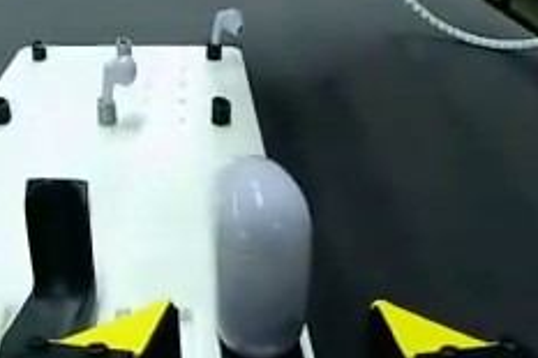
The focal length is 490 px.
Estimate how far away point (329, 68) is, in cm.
34.5
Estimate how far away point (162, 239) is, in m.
0.18
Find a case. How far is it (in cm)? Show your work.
Location: (262, 252)
Edge pixels: (218, 259), (310, 259)
Span in pixels = 310 - 218 = 92 px
Real span ≈ 2.0 cm
Depth = focal length × real span / span in pixels = 490 × 2.0 / 92 = 10.7 cm
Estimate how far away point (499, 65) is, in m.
0.39
